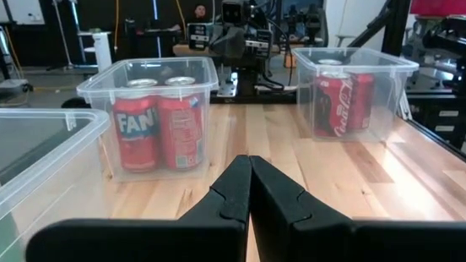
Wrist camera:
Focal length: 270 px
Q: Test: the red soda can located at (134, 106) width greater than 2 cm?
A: Yes
